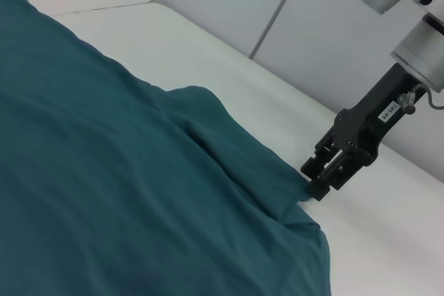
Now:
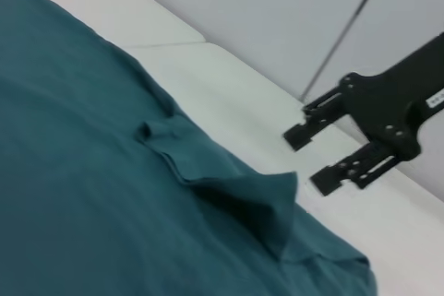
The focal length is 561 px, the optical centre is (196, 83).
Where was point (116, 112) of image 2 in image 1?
[53, 88]
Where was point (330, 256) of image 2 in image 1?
[282, 221]
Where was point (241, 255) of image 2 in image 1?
[190, 231]
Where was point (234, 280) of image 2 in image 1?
[183, 259]
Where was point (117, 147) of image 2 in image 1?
[54, 126]
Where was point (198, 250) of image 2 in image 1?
[144, 230]
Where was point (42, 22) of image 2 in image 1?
out of view
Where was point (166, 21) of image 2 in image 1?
out of view
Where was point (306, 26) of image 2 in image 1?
out of view
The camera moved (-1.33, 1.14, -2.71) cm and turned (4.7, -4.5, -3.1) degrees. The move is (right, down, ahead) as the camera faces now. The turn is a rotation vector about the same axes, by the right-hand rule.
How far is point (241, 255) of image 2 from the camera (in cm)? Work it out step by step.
Match in image 1: (190, 231)
Lens distortion: small
Without the rotation = (190, 231) rotated by (-4.7, 4.5, 3.1) degrees = (225, 282)
Disparity in y = 282 − 255 = 27 px
Pixels from centre = 282 − 83 = 199 px
Depth = (focal length × move down − pixels from centre × move ahead) / disparity = (561 × 1.14 − 199 × (-2.71)) / 27 = (639.54 − (-539.29)) / 27 = 1178.83 / 27 = 43.7 cm
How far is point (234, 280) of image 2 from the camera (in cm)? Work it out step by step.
Match in image 1: (183, 259)
Lens distortion: small
Without the rotation = (183, 259) rotated by (-4.7, 4.5, 3.1) degrees = (216, 311)
Disparity in y = 311 − 280 = 31 px
Pixels from centre = 311 − 83 = 228 px
Depth = (focal length × move down − pixels from centre × move ahead) / disparity = (561 × 1.14 − 228 × (-2.71)) / 31 = (639.54 − (-617.88)) / 31 = 1257.42 / 31 = 40.6 cm
